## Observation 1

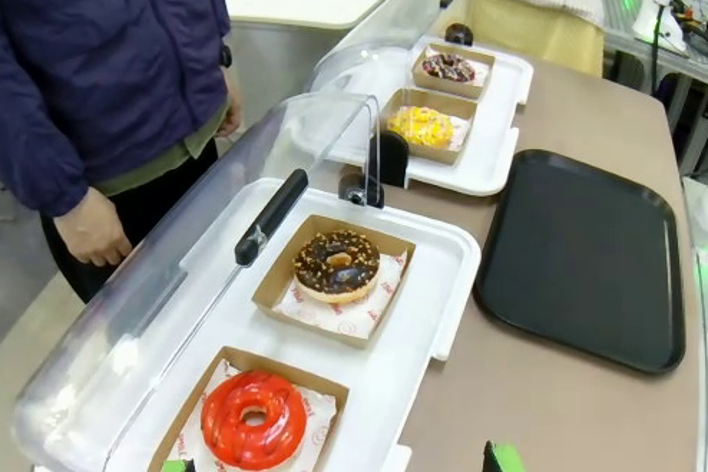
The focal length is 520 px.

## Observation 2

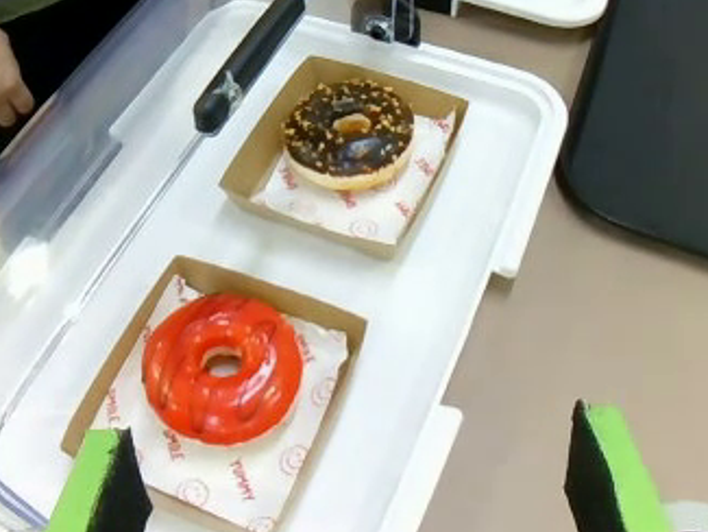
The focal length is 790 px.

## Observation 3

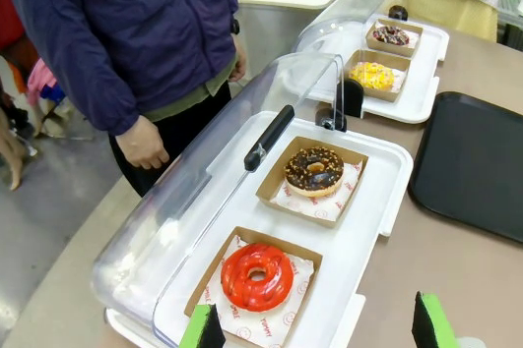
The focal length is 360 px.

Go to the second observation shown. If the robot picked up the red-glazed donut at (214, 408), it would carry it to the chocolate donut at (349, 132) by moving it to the right in the frame.
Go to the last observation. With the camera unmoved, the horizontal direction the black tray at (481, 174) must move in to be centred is left.
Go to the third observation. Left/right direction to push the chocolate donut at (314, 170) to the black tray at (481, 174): right.
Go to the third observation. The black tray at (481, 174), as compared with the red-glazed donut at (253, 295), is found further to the right in the image.
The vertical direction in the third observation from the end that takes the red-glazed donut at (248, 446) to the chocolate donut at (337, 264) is up.
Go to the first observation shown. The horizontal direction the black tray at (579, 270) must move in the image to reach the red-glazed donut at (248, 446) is left.
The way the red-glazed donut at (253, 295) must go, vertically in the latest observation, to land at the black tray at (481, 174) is up.
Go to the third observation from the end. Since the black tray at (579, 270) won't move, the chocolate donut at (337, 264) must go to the right in the image to meet it.
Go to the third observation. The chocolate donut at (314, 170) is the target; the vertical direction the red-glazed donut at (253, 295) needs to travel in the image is up.
